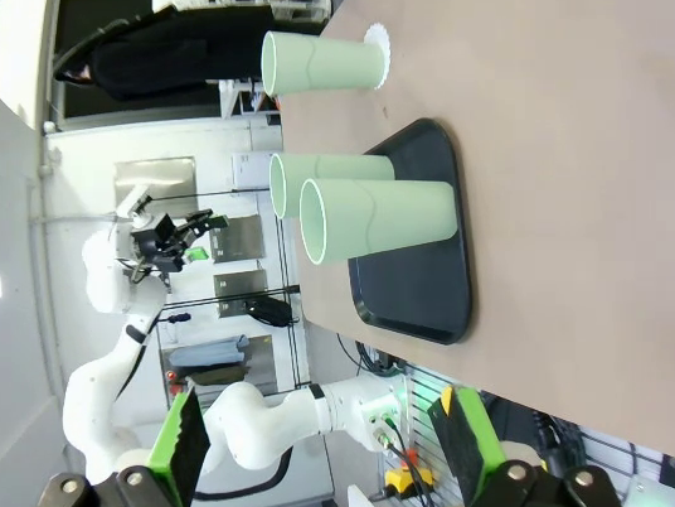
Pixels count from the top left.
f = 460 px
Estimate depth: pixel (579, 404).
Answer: ~33.7 centimeters
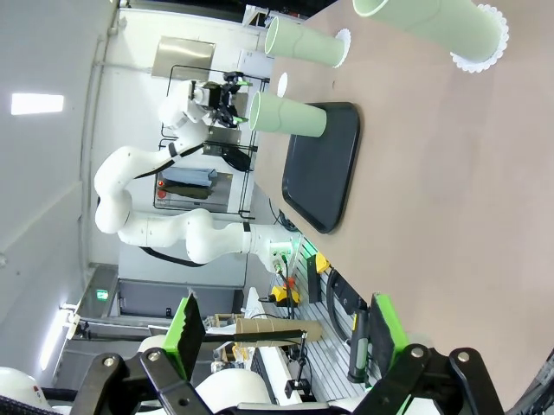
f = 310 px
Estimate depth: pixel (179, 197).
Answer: ~436.3 centimeters
